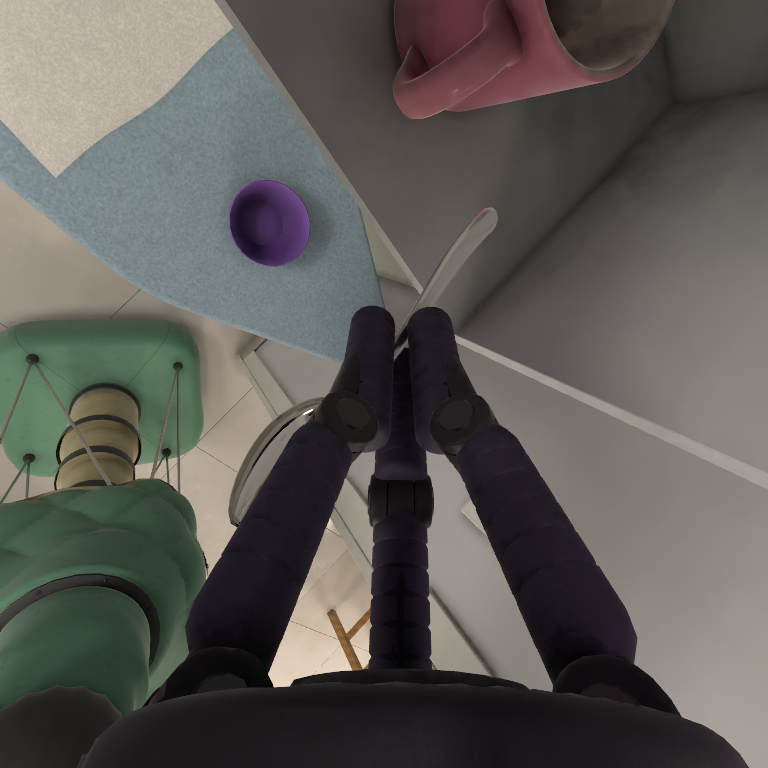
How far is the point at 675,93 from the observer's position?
313mm

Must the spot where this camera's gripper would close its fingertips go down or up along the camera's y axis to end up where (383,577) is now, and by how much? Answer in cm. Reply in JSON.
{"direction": "down", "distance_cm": 5.3}

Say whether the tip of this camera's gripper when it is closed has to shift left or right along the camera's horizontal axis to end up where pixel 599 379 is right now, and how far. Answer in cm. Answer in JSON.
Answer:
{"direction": "right", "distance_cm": 10.2}

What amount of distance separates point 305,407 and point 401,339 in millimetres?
37

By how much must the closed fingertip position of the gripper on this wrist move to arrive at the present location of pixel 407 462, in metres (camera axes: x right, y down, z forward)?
(0.001, 0.028, -0.023)

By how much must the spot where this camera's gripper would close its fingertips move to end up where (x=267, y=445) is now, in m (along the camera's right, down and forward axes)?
(-0.039, 0.026, -0.007)

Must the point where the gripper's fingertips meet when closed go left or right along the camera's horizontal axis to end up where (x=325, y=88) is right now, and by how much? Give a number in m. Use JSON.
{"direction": "left", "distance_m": 0.034}

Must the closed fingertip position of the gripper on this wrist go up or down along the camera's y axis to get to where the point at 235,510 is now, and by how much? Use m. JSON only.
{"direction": "down", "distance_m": 0.043}

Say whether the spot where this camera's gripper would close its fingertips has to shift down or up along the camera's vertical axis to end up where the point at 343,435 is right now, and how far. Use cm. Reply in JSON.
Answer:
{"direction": "down", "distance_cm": 1.9}

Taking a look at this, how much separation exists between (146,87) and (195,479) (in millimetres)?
1435

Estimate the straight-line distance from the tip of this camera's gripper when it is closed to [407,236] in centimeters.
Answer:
15.0

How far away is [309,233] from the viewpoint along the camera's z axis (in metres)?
0.599

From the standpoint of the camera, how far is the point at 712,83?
0.957 feet

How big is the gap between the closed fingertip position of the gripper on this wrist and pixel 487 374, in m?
0.695

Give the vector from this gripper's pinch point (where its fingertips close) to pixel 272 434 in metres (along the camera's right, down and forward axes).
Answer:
(-0.037, 0.023, -0.008)

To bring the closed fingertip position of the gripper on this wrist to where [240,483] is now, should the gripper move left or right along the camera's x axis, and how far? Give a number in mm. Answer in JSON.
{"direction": "left", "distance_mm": 45}

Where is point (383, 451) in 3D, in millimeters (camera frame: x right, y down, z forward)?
(0, 18, 111)

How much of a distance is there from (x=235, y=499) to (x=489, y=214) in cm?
13.0

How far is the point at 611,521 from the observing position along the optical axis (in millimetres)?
526

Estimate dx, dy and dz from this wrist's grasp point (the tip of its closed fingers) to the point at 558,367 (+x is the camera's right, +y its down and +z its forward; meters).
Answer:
(0.090, -0.001, 0.101)
